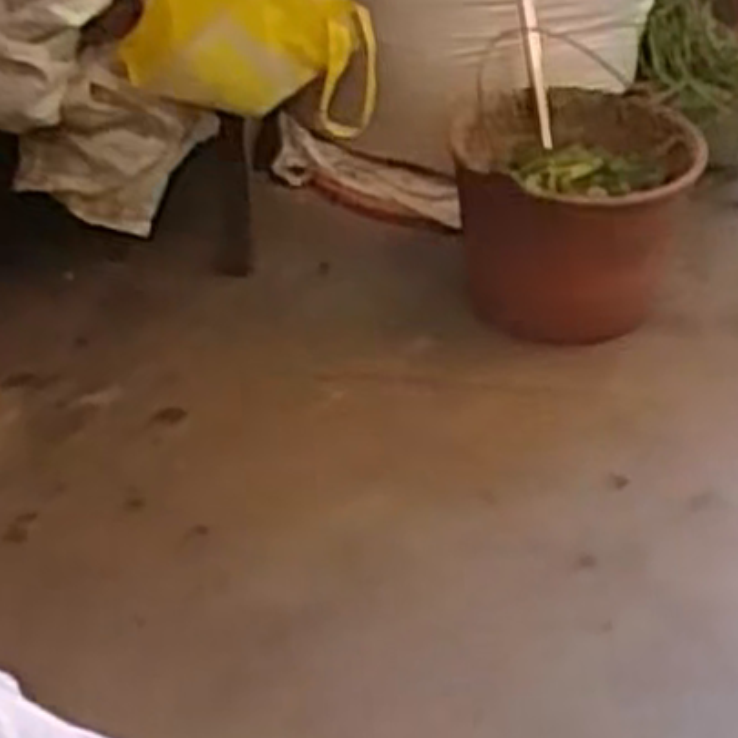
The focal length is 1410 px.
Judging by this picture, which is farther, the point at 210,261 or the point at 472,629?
the point at 210,261

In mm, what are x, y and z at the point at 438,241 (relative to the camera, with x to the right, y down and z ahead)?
(101, -185, 2048)

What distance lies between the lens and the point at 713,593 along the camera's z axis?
146.1 cm

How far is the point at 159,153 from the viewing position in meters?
1.81

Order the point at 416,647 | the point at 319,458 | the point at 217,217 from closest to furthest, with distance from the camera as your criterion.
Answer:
the point at 416,647
the point at 319,458
the point at 217,217

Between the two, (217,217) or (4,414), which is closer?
(4,414)

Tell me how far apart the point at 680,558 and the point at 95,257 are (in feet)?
3.14

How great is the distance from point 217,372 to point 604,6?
0.81m

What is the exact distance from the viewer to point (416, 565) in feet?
4.89

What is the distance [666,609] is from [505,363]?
0.43 metres

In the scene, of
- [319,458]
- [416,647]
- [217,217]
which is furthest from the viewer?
[217,217]

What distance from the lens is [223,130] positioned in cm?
179.0

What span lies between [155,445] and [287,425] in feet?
0.50

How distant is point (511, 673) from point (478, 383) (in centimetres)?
46.5

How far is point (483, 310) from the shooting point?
5.871 ft

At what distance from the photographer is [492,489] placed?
5.133ft

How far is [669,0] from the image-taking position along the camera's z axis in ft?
6.97

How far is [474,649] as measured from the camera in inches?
55.06

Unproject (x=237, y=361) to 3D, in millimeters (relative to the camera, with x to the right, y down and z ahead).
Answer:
(-167, -9, 1827)

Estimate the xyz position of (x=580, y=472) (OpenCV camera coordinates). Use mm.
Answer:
(239, 117, 1586)

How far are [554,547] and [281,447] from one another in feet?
1.10

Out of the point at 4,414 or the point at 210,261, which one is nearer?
the point at 4,414

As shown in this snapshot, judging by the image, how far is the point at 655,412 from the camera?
5.571ft
